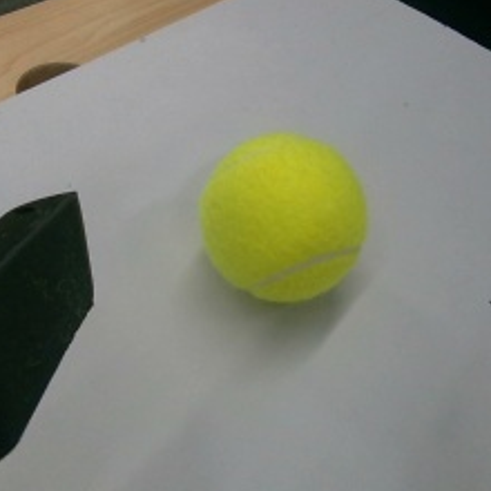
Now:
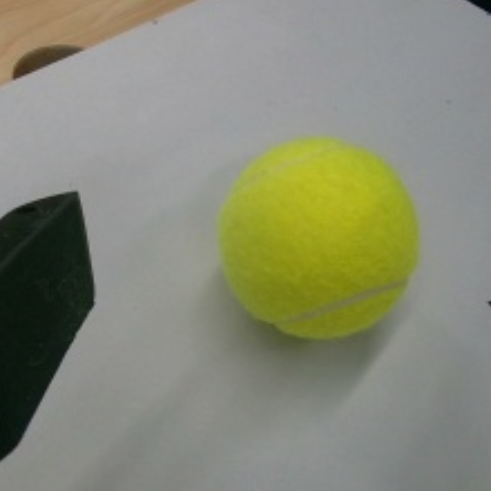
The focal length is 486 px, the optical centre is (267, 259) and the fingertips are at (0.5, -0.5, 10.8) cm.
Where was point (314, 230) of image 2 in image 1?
[275, 205]
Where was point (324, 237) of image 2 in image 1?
[284, 211]
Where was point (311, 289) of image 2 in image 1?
[276, 254]
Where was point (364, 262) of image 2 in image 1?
[318, 230]
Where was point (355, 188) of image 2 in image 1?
[309, 171]
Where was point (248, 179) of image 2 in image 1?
[223, 168]
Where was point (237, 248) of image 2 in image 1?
[214, 224]
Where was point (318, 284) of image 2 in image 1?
[281, 250]
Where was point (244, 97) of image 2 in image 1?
[223, 104]
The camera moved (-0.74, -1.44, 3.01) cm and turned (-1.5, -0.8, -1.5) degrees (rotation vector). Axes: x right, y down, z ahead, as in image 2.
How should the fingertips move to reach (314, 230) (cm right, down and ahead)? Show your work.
Match in image 1: (275, 205)
Lens distortion: small
With the camera's turn undone = (275, 205) rotated by (1.5, 0.8, 1.5) degrees = (283, 192)
Parallax in y = 192 − 230 = -38 px
Pixels from centre = 192 − 259 = -67 px
Depth = (focal length × move down − pixels from centre × move ahead) ÷ parallax = (486 × (-1.44) − (-67) × 3.01) ÷ (-38) = (-699.84 − (-201.67)) ÷ (-38) = -498.17 ÷ (-38) = 13.1 cm
Right of the camera = (x − centre x) × depth ÷ focal length = (314 − 267) × 13.1 ÷ 486 = 1.3 cm
Down from the camera = (y − centre y) × depth ÷ focal length = (230 − 259) × 13.1 ÷ 486 = -0.8 cm
Offset = (right, down, depth) − fingertips = (1.3, -0.8, 13.1) − (0.5, -0.5, 10.8) = (0.8, -0.3, 2.3) cm
Would closing now pinch that exact spot? no
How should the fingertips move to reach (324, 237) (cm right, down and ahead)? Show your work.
Match in image 1: (284, 211)
Lens distortion: small
With the camera's turn undone = (284, 211) rotated by (1.5, 0.8, 1.5) degrees = (292, 199)
Parallax in y = 199 − 237 = -38 px
Pixels from centre = 199 − 259 = -60 px
Depth = (focal length × move down − pixels from centre × move ahead) ÷ parallax = (486 × (-1.44) − (-60) × 3.01) ÷ (-38) = (-699.84 − (-180.6)) ÷ (-38) = -519.24 ÷ (-38) = 13.7 cm
Right of the camera = (x − centre x) × depth ÷ focal length = (324 − 267) × 13.7 ÷ 486 = 1.6 cm
Down from the camera = (y − centre y) × depth ÷ focal length = (237 − 259) × 13.7 ÷ 486 = -0.6 cm
Offset = (right, down, depth) − fingertips = (1.6, -0.6, 13.7) − (0.5, -0.5, 10.8) = (1.1, -0.1, 2.9) cm
Would closing now pinch that exact spot? no
